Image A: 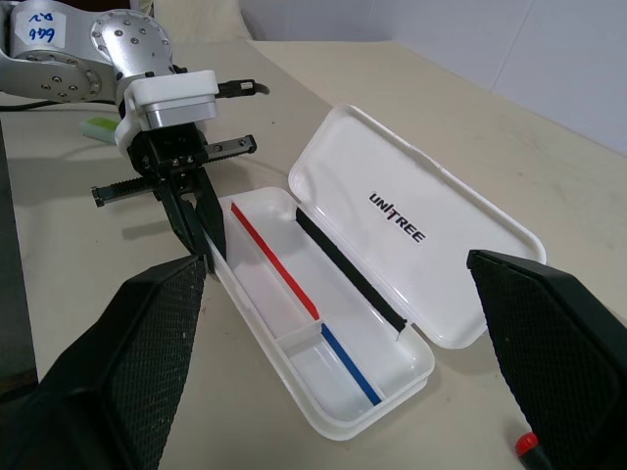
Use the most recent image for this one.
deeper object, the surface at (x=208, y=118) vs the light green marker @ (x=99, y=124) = the light green marker @ (x=99, y=124)
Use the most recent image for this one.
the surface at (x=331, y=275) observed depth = 29 centimetres
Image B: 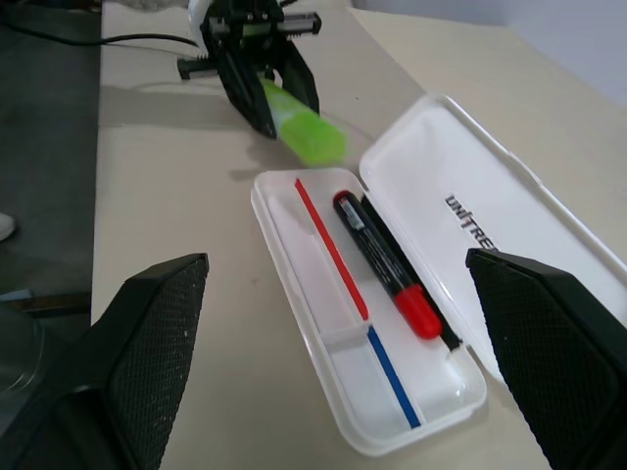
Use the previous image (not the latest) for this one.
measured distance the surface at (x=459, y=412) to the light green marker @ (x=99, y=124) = 39 centimetres
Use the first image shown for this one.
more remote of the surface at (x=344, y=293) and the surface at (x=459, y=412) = the surface at (x=344, y=293)
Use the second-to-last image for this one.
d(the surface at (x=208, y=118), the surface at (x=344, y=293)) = 15 centimetres
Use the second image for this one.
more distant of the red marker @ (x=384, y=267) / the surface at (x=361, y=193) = the surface at (x=361, y=193)
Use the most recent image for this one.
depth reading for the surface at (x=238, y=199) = 29 centimetres
